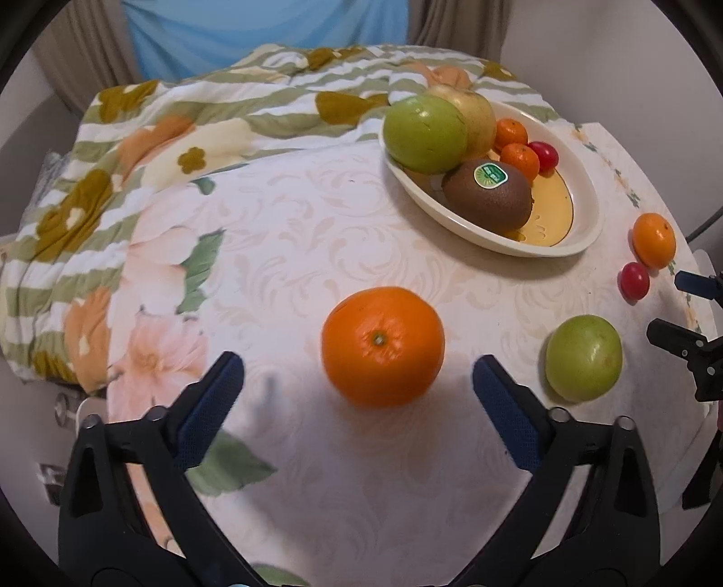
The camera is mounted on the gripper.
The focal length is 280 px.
To place the white bowl located at column 586, row 227 at the green fruit located at column 425, row 131, which direction across the image would it travel, left or right? Answer: left
Would a 5 inches gap between the fingers be wide enough for the orange located at column 382, row 339? Answer: yes
The white bowl located at column 586, row 227 is where the orange located at column 382, row 339 has to end up. Which way does it move, left or right? Answer: right
The white bowl located at column 586, row 227 stays put; to reach it, must the orange located at column 382, row 339 move farther from the camera or closer to it? Answer: farther
